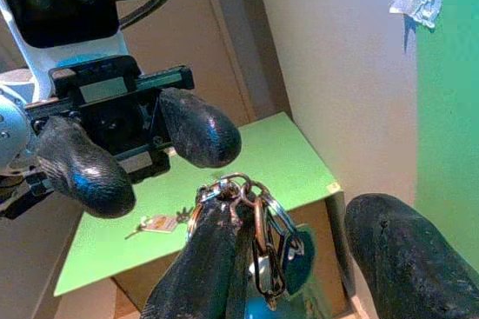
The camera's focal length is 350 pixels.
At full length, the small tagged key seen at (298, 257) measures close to 0.9 inches.
